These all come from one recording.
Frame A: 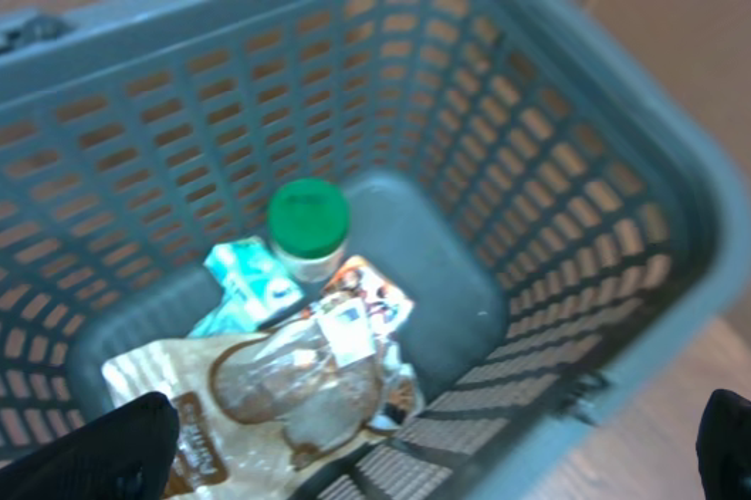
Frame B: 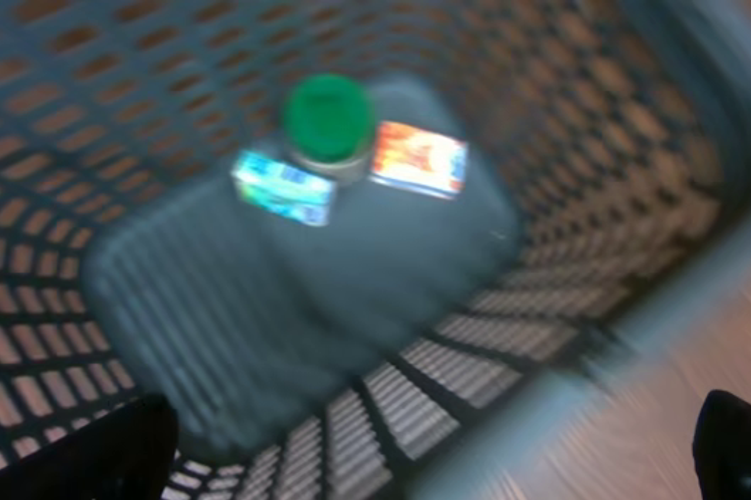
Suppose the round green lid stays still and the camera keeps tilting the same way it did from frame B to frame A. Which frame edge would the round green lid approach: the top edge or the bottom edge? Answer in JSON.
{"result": "the bottom edge"}
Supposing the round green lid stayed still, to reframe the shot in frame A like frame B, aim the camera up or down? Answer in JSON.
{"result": "down"}
